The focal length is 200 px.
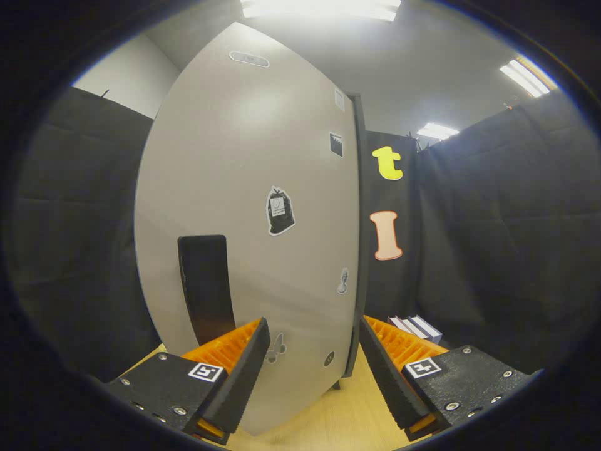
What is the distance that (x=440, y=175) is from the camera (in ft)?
3.271

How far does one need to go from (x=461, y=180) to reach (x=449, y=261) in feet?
1.700

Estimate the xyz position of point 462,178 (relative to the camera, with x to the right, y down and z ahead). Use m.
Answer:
(0.864, -0.305, 0.828)

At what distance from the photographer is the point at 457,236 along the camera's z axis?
0.852 metres

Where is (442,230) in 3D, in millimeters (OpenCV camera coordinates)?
(803, 26, 962)

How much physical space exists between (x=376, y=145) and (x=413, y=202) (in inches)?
19.53

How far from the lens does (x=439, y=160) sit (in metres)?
1.002

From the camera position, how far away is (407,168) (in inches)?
46.23

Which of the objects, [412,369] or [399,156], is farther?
[399,156]

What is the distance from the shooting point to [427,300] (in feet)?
3.122

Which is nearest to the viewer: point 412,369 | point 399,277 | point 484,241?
point 412,369

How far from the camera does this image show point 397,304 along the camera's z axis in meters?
1.037

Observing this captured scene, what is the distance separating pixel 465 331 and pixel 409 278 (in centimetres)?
52.0

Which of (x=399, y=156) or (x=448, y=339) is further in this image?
(x=399, y=156)

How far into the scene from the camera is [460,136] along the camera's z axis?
31.66 inches

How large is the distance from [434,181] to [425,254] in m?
0.518

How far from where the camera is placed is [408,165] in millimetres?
1179
